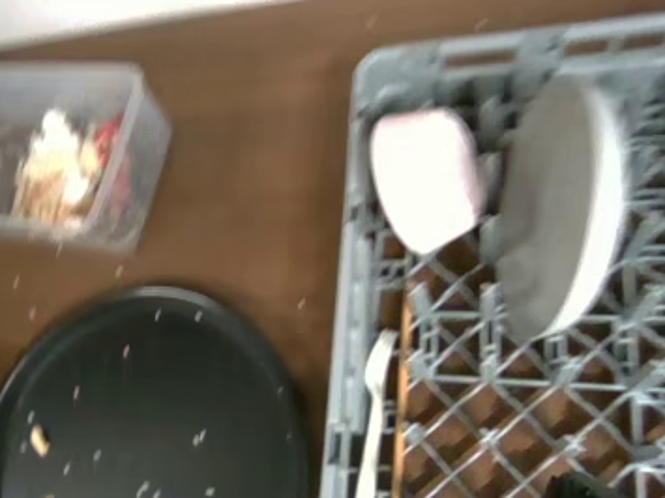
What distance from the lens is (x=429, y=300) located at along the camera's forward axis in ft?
1.806

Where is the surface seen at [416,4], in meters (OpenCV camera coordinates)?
(0.089, -0.266, 0.691)

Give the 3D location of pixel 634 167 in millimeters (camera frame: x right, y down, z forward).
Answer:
(253, -68, 552)

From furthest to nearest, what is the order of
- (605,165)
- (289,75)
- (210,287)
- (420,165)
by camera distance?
(289,75), (210,287), (420,165), (605,165)

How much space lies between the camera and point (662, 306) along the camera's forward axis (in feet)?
1.647

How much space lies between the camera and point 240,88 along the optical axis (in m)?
0.706

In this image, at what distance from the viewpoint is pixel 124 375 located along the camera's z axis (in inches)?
23.57

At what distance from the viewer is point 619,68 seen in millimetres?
538

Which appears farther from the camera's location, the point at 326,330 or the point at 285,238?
the point at 285,238

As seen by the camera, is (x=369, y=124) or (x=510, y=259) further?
(x=369, y=124)

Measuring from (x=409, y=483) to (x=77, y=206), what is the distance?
463 millimetres

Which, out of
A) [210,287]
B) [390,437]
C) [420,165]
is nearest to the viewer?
[420,165]

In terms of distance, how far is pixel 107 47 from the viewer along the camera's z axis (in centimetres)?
78.8

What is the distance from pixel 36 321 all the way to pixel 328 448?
15.82 inches

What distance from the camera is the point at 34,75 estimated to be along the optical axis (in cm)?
67.7

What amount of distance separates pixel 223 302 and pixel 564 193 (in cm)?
33.6

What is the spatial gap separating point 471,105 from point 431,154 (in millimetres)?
144

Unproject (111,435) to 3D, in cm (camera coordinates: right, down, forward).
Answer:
(-22.1, 18.7, 57.8)

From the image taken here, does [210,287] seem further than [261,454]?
Yes

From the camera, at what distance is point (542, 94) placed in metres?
0.471

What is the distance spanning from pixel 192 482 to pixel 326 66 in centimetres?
45.9

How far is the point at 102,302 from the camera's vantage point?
2.036ft

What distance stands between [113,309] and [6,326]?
0.151m
